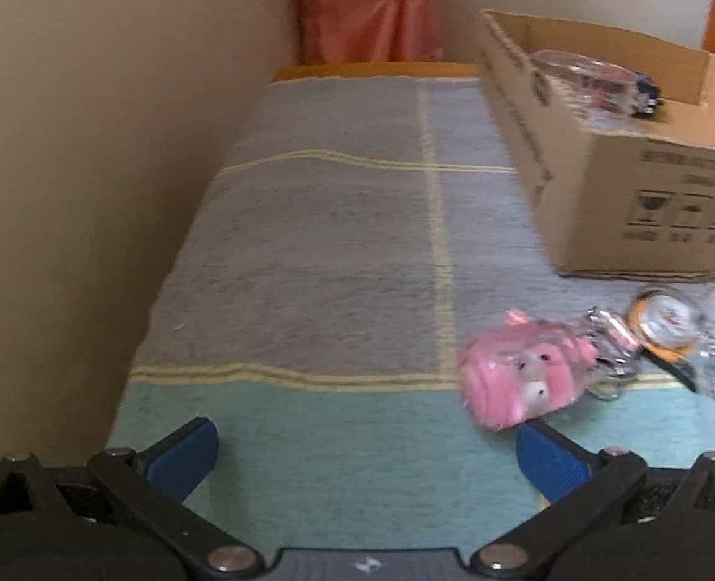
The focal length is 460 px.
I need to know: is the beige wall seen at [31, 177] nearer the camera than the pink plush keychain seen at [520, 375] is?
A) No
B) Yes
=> A)
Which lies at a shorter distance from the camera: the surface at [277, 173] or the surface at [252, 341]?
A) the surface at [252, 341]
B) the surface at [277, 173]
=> A)
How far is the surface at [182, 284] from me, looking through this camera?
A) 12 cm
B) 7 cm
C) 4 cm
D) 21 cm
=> D)
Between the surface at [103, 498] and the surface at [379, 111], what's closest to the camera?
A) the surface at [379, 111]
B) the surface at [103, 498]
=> B)
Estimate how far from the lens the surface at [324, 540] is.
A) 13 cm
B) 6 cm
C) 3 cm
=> A)
